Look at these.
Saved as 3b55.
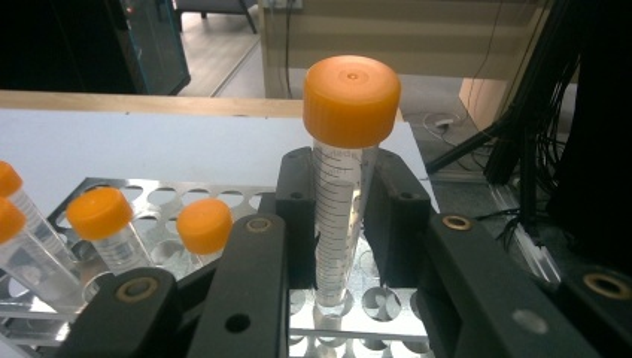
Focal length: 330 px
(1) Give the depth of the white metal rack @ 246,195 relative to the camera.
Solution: 0.22 metres from the camera.
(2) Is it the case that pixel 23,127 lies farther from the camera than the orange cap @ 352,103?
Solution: yes
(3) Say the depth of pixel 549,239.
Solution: It's about 1.20 metres away.
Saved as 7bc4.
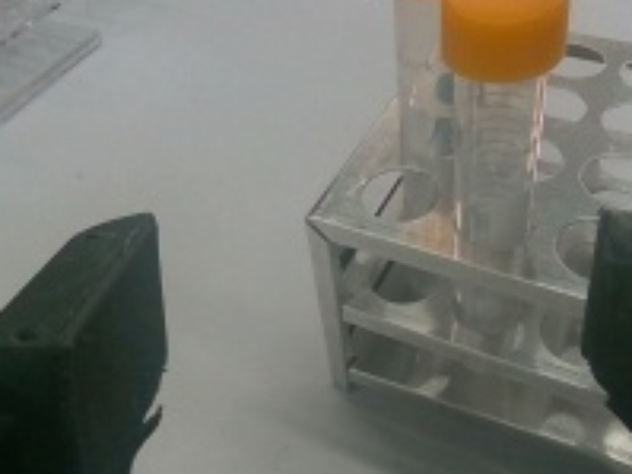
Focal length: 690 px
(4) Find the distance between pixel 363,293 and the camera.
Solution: The camera is 0.18 metres from pixel 363,293.
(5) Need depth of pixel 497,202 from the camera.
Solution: 0.14 metres from the camera.
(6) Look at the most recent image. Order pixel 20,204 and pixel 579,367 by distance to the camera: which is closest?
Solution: Pixel 579,367 is nearer the lens.
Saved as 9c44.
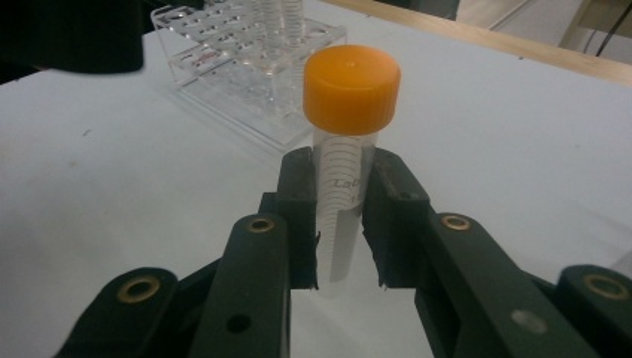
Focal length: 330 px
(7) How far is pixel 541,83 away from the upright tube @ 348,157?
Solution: Close to 0.34 metres.
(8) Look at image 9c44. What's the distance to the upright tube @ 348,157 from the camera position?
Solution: I'd estimate 0.07 metres.
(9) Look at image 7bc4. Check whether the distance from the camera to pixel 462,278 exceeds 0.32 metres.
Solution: no
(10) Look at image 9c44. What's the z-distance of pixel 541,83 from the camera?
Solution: That's 0.31 metres.
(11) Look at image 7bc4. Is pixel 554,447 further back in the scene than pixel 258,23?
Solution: no
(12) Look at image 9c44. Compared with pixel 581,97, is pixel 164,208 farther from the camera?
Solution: no
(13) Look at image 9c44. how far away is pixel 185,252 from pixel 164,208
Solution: 0.04 metres
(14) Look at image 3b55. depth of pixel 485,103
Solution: Roughly 1.67 metres.
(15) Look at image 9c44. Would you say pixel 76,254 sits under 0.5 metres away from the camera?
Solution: yes
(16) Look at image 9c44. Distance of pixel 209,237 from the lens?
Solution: Close to 0.21 metres.
